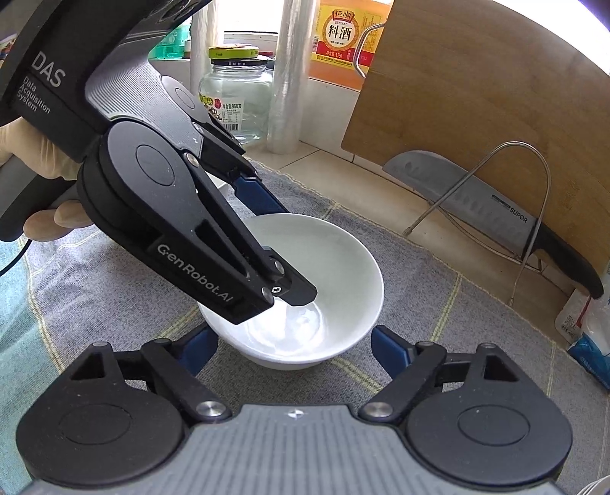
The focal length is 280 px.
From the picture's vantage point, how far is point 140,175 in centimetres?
7.2

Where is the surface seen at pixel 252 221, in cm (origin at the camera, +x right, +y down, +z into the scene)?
(-2.9, -2.6, 18.7)

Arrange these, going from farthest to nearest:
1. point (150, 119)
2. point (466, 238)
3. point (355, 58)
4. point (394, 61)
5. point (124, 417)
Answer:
1. point (466, 238)
2. point (355, 58)
3. point (394, 61)
4. point (150, 119)
5. point (124, 417)

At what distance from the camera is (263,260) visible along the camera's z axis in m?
0.119

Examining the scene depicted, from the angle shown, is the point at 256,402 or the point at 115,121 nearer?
the point at 115,121

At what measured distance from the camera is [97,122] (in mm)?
66

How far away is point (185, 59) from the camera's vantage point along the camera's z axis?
1.571 ft

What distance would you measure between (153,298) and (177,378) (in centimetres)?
14.9

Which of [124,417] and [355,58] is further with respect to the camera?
[355,58]

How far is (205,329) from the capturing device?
0.391ft

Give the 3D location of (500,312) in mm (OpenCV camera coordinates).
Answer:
(207, 52, 228)

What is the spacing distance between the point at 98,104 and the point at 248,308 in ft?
0.306

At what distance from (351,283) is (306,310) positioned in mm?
33

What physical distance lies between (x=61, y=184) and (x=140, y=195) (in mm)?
68

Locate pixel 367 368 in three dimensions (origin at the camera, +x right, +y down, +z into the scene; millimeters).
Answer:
(50, 74, 181)

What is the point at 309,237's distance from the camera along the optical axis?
180 millimetres

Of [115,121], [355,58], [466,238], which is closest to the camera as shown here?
[115,121]

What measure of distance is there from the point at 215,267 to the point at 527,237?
286mm

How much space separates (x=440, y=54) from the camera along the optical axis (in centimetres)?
20.5

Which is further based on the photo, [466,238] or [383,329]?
[466,238]

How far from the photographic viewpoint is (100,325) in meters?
0.172

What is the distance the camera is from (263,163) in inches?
14.13
